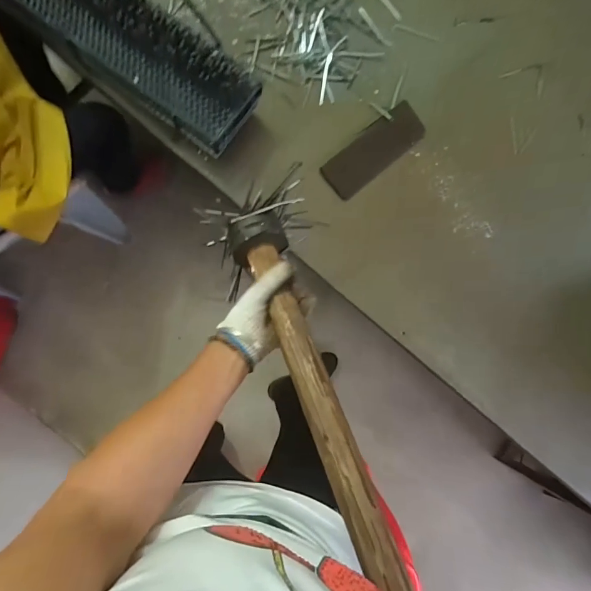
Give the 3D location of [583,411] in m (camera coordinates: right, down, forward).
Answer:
(0.670, 0.268, 0.894)

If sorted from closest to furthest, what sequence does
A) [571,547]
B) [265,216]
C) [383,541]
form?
[383,541] < [265,216] < [571,547]

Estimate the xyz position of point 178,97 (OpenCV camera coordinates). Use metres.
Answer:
(-0.209, -0.354, 0.687)

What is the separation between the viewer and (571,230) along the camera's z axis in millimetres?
886

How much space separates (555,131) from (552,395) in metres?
0.612

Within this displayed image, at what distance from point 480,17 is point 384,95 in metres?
0.301

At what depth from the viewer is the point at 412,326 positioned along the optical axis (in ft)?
2.729

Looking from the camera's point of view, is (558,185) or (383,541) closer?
(383,541)

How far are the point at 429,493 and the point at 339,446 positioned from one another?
133.5 centimetres

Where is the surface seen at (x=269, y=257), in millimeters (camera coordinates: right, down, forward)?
(-34, -50, 510)

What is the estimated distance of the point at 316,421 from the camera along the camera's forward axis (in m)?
0.414

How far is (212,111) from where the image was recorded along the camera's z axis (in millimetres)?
692

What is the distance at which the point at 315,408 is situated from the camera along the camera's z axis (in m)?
0.417

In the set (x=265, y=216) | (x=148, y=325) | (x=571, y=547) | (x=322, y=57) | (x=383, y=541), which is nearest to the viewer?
(x=383, y=541)

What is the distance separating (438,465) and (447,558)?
32.9 cm

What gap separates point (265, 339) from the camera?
1.536 ft

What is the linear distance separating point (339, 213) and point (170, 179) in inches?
24.07

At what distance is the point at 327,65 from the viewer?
0.832 meters

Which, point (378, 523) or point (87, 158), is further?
point (87, 158)

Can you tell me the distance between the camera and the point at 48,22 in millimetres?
687

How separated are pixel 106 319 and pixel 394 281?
0.958 metres

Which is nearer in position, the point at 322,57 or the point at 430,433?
the point at 322,57

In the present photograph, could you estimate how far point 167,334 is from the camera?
4.194 feet
